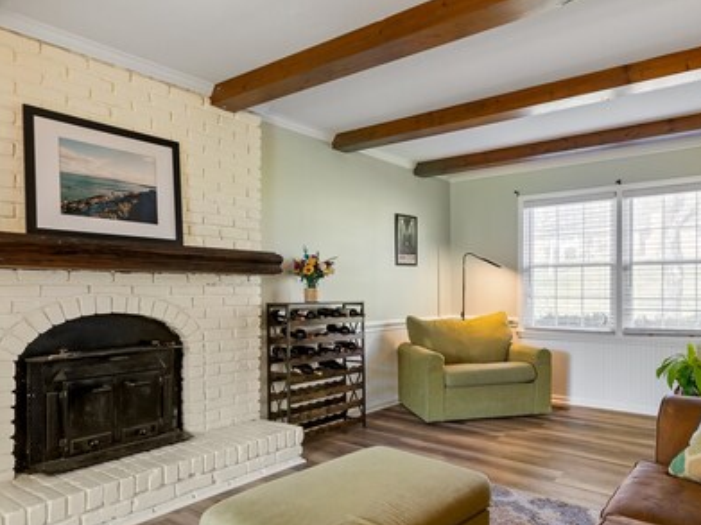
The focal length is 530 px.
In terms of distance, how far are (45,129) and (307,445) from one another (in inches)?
98.9

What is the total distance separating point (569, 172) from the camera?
5.05 meters

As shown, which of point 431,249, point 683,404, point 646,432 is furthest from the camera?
point 431,249

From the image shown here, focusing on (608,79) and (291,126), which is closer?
(608,79)

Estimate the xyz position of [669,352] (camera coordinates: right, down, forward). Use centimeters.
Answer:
(278, 78, 433)

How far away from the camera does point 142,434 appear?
3122 millimetres

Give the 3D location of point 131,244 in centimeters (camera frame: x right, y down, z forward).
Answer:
(-120, -9, 308)

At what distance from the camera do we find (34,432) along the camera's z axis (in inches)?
108

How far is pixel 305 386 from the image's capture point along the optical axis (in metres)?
4.02

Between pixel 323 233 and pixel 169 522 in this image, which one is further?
pixel 323 233

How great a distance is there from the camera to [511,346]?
4775 millimetres

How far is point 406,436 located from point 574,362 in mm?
1992

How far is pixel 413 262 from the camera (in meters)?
5.40

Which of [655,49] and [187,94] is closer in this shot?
[655,49]

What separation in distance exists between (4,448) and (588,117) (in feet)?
13.9

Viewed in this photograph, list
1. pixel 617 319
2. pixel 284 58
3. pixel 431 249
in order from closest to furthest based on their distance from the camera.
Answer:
pixel 284 58, pixel 617 319, pixel 431 249

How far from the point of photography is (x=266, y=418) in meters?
3.91

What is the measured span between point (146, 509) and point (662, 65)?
3660mm

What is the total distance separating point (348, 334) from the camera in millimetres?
4257

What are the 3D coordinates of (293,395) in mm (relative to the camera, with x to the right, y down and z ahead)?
(-398, 963, 3813)

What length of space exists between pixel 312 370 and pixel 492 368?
5.11ft

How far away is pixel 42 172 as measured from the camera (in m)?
2.86

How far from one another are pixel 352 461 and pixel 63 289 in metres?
1.84
